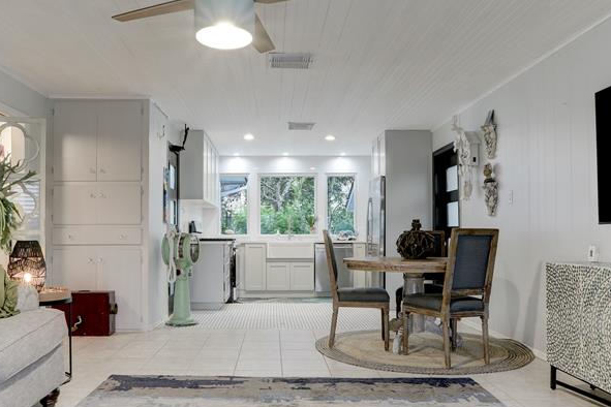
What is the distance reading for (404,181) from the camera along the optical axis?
23.6ft

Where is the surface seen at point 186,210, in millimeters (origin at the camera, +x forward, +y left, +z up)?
(7910, 1796, -107)

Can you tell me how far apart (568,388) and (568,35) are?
2.39 m

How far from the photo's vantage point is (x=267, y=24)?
3.55 metres

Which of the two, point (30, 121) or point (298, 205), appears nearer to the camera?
point (30, 121)

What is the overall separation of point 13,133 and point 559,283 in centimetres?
493

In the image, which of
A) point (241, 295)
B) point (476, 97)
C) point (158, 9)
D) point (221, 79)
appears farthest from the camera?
point (241, 295)

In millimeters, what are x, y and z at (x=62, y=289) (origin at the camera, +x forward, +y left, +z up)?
(3558, 1674, -595)

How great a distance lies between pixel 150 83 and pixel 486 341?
361 cm

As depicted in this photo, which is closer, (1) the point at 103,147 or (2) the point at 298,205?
(1) the point at 103,147

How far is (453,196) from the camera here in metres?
6.80

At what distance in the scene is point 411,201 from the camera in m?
7.20

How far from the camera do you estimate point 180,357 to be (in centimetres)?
410

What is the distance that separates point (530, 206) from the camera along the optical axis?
457 cm

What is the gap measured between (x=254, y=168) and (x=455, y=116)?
4.34 m

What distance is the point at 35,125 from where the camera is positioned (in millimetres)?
4144

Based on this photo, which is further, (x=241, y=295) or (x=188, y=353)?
(x=241, y=295)

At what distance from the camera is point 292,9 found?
3331mm

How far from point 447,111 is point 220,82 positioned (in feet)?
9.02

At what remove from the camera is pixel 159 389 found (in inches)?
126

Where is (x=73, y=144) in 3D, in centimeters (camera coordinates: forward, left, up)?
(531, 236, 60)

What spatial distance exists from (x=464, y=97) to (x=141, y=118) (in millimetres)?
3327

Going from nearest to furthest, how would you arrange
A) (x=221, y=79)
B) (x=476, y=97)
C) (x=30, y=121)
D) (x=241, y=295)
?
(x=30, y=121), (x=221, y=79), (x=476, y=97), (x=241, y=295)
